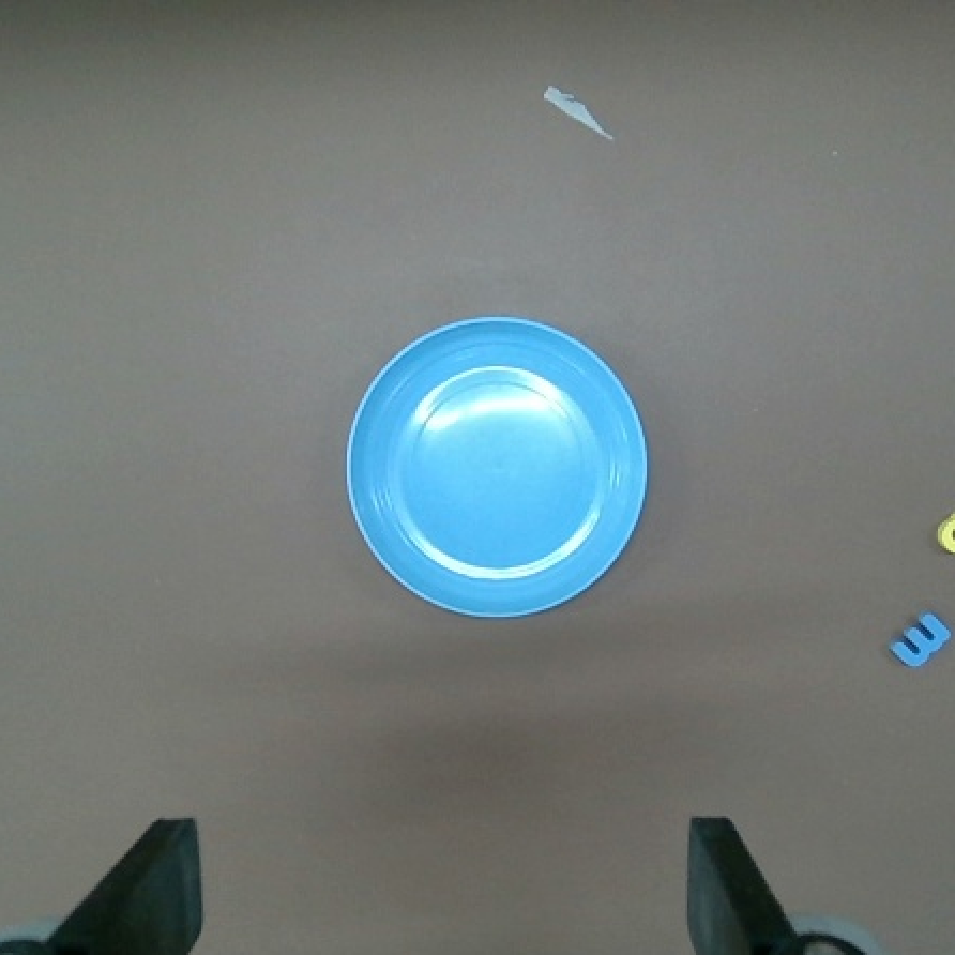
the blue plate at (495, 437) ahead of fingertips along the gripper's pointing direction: 40.6 cm
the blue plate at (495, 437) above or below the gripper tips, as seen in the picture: above
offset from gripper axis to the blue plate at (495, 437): 0.7 cm to the right, then 8.5 cm up
